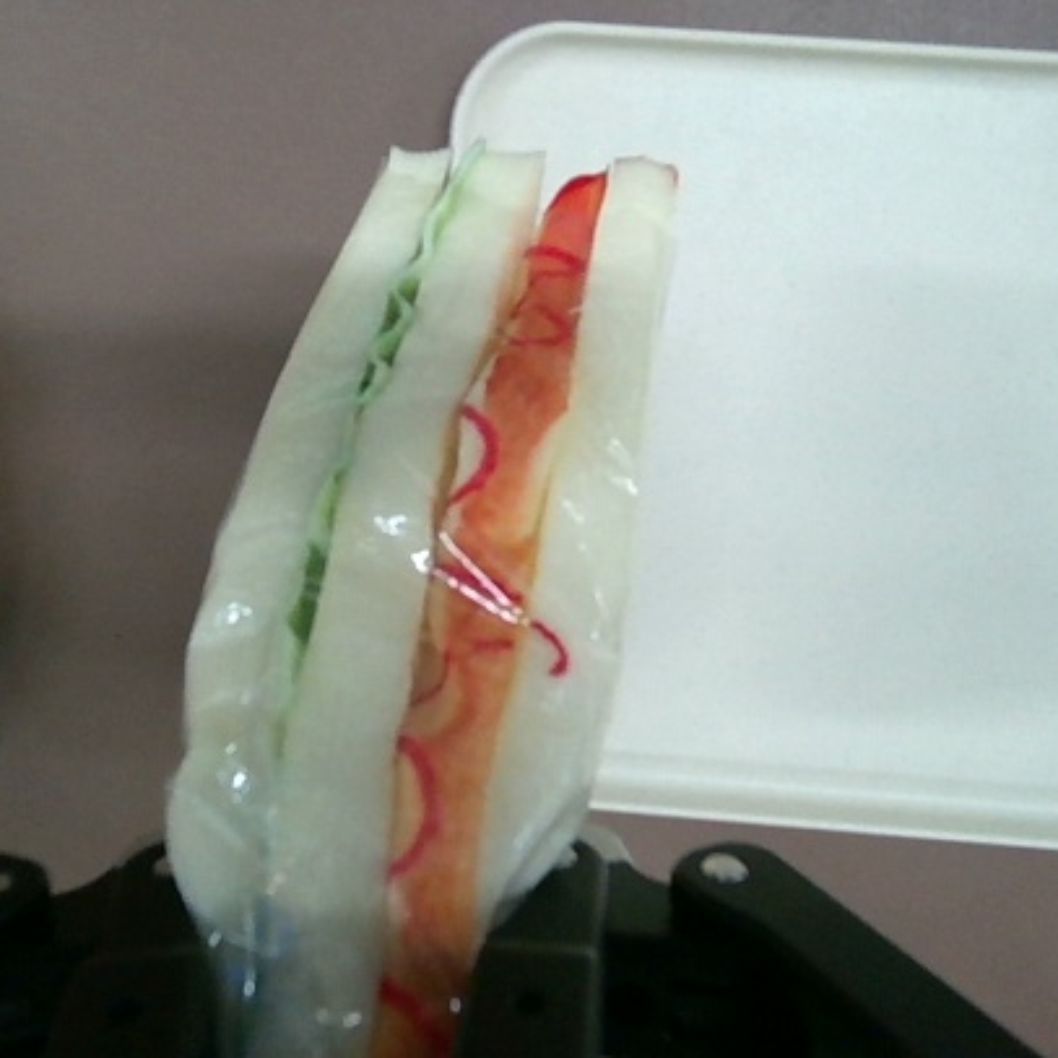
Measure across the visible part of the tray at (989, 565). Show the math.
Physical span ≈ 27.2 cm
Opposite edges: (874, 829), (922, 48)
Span in pixels = √((922 − 874)² + (829 − 48)²) = 782 px
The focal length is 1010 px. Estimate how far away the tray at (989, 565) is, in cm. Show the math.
Depth = focal length × physical span ÷ span in pixels = 1010 × 27.2 ÷ 782 = 35.1 cm
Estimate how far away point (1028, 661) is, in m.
0.35
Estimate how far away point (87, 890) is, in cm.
11.2
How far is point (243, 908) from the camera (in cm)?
10.2
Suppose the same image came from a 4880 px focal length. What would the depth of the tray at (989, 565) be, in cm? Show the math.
Depth = focal length × physical span ÷ span in pixels = 4880 × 27.2 ÷ 782 = 169.7 cm
